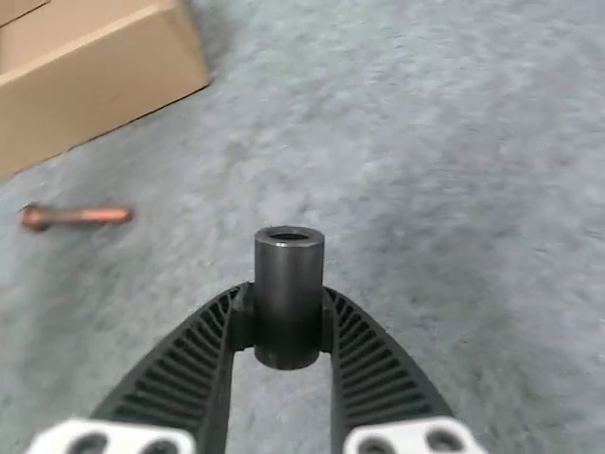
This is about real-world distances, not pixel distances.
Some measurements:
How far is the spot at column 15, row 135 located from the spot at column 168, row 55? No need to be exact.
approx. 115 millimeters
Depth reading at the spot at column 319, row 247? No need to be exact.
approx. 122 millimeters
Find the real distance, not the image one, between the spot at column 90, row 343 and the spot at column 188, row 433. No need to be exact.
approx. 198 millimeters
